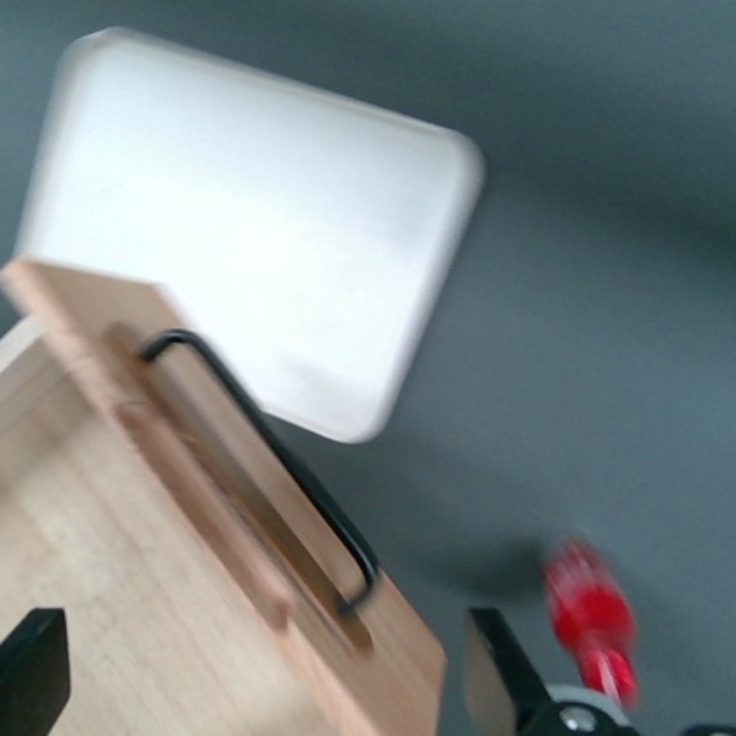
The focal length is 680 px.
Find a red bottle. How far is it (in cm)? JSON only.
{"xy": [590, 621], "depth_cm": 41.3}
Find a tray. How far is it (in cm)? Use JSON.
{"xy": [250, 221], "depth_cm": 58.2}
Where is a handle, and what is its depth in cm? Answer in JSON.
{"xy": [285, 460], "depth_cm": 31.6}
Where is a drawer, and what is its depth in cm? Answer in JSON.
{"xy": [86, 565], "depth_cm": 42.1}
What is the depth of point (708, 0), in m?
0.48
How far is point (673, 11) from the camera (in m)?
0.49
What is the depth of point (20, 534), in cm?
42.8
